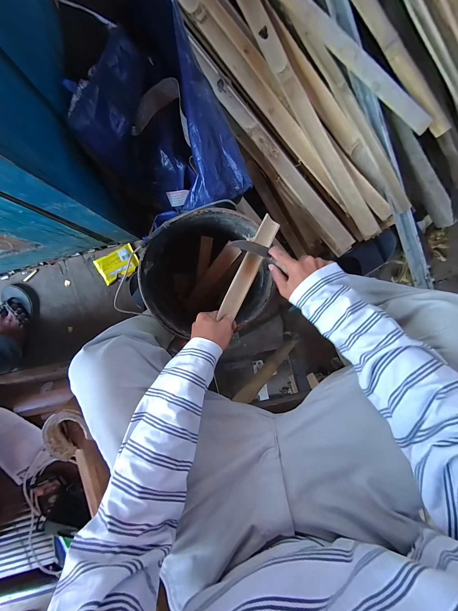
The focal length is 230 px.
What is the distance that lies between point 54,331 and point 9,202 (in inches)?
21.83

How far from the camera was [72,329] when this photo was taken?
844 millimetres

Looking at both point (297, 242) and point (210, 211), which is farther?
point (297, 242)

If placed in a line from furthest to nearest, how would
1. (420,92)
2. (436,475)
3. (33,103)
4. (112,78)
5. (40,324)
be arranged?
(40,324) → (420,92) → (112,78) → (33,103) → (436,475)

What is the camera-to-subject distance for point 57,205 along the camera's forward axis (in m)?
0.452

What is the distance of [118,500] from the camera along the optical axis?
0.896 feet

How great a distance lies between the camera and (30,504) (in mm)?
552

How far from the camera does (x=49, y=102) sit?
44.4cm

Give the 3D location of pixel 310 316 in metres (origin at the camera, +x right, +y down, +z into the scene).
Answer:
(0.143, 0.019, 0.402)

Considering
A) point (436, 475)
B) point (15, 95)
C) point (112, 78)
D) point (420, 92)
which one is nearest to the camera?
point (436, 475)

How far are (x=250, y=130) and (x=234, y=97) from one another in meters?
0.096

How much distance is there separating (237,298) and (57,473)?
606 millimetres

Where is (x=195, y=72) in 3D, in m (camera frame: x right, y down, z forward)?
(-0.065, -0.455, 0.445)

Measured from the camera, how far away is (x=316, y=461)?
333mm

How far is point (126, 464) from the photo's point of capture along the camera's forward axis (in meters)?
0.296

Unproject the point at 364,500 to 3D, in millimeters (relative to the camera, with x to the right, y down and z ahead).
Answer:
(189, 272, 317)

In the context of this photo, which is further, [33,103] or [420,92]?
[420,92]

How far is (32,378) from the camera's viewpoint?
703 millimetres

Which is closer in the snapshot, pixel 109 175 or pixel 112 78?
pixel 112 78

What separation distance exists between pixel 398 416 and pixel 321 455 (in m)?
0.120

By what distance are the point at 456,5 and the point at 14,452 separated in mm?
1403

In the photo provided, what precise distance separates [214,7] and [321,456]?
1.011m

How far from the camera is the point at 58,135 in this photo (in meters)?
0.450
